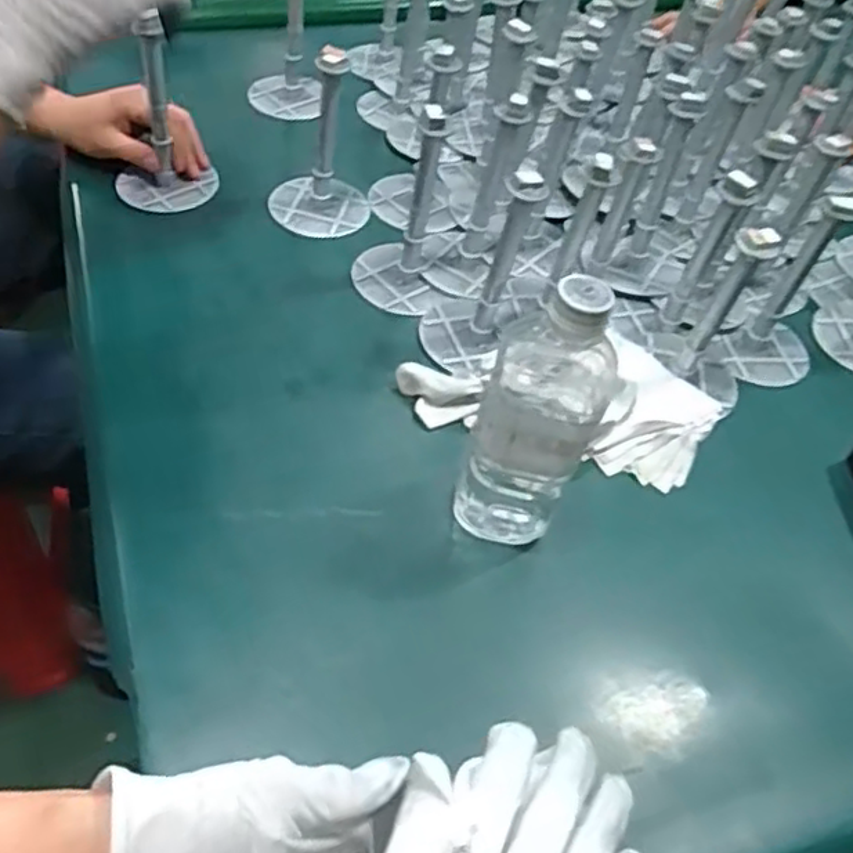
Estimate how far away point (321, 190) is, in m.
0.68
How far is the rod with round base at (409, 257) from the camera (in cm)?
65.3
